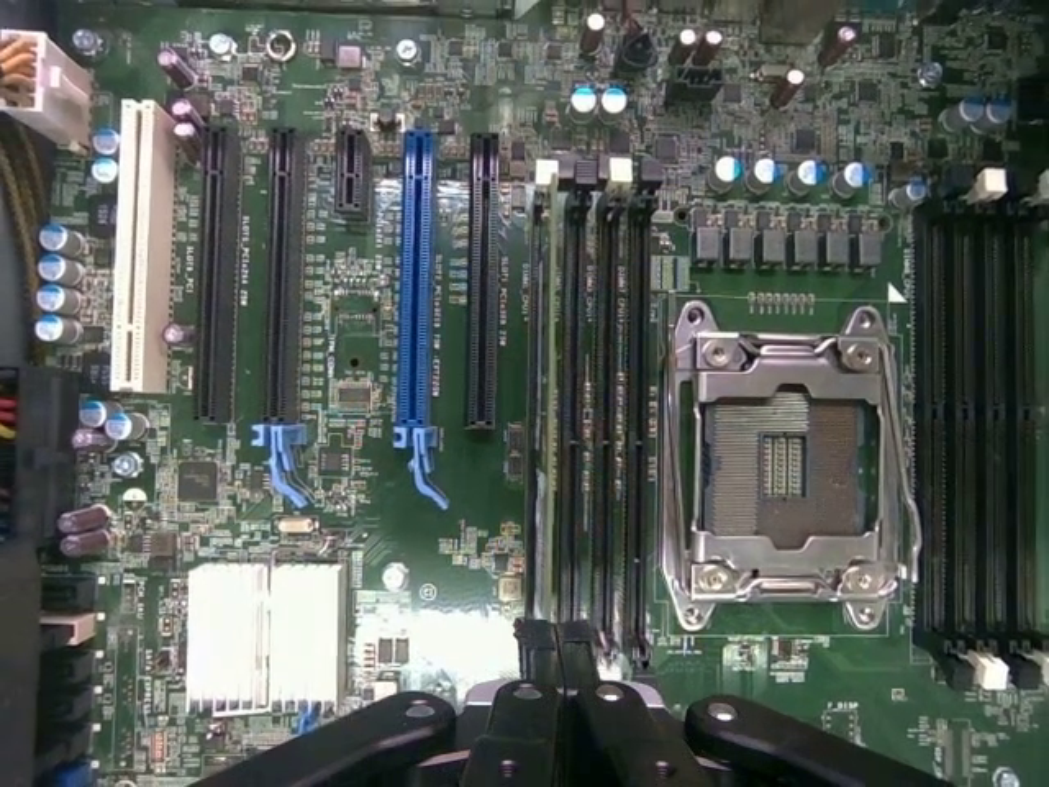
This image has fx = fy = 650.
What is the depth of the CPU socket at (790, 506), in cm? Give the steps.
Actual size: about 8.3 cm
Opposite edges: (789, 600), (792, 335)
Size in pixels = sqrt((792 - 789)^2 + (600 - 335)^2) = 265 px
Distance = focal length * actual size / size in pixels = 650 * 8.3 / 265 = 20.4 cm
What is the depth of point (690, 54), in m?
0.20
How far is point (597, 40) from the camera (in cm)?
20.2
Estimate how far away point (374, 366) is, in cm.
20.2
